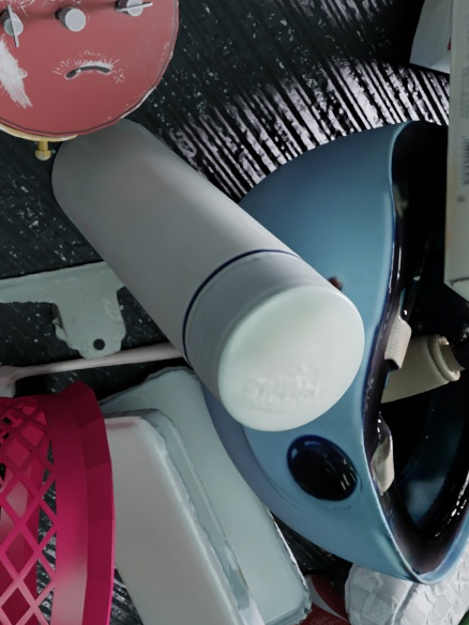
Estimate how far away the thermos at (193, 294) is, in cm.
46.3
